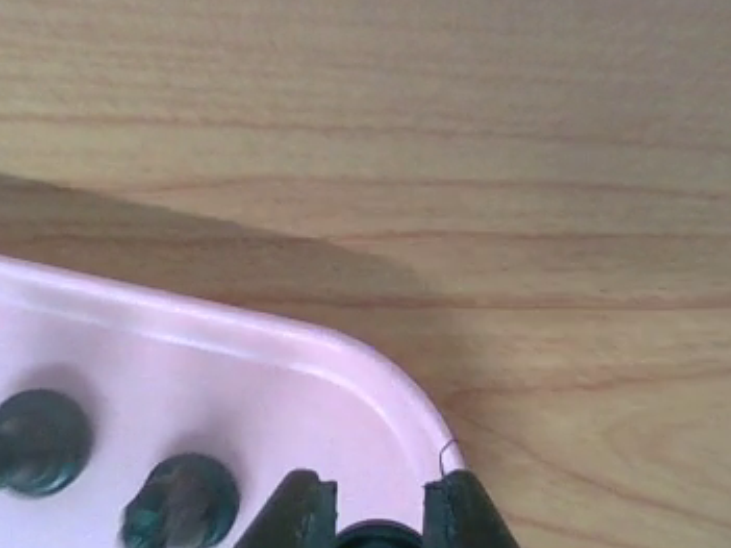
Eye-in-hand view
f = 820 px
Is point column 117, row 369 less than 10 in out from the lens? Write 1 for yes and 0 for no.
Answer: 1
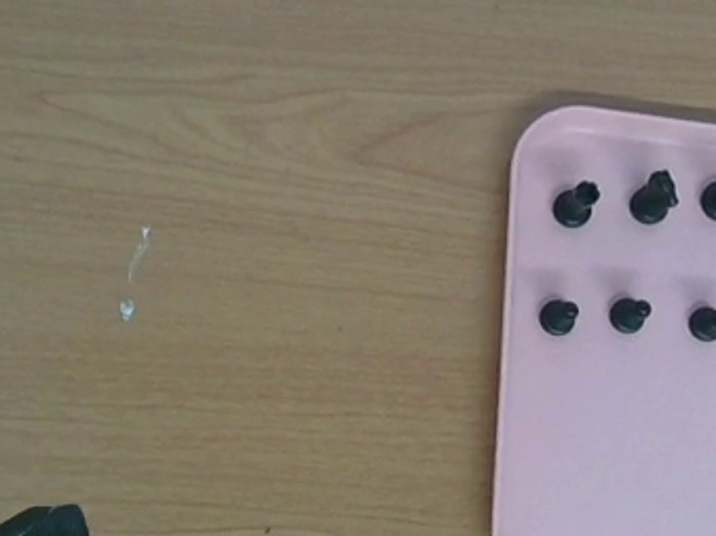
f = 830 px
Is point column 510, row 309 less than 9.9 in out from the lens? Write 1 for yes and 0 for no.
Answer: 0
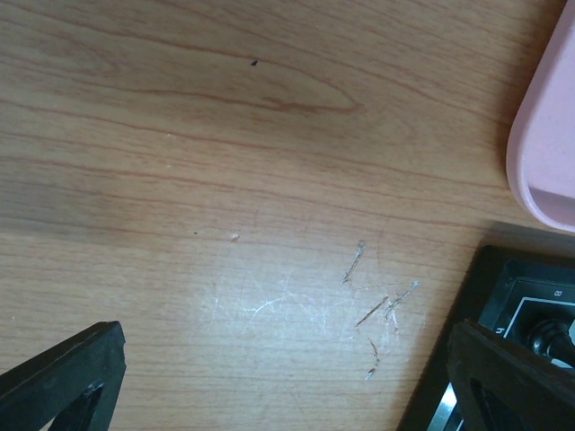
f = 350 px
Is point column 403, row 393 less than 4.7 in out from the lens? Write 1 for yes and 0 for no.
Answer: 0
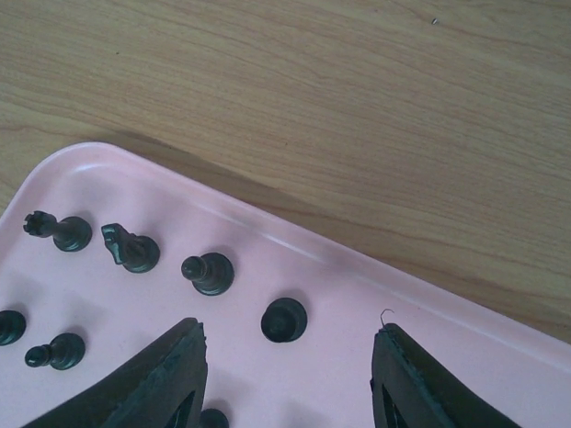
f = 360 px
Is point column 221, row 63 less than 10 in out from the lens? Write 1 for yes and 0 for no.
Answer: 1
